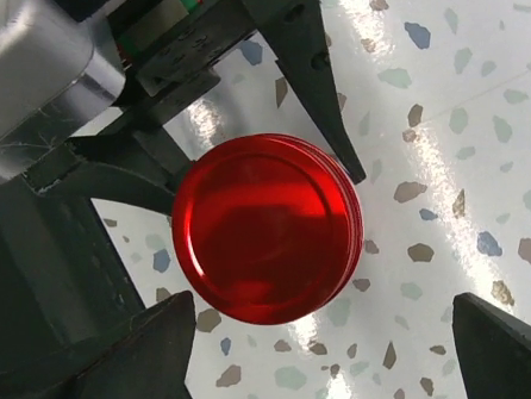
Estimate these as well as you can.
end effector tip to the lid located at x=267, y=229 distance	3.0 cm
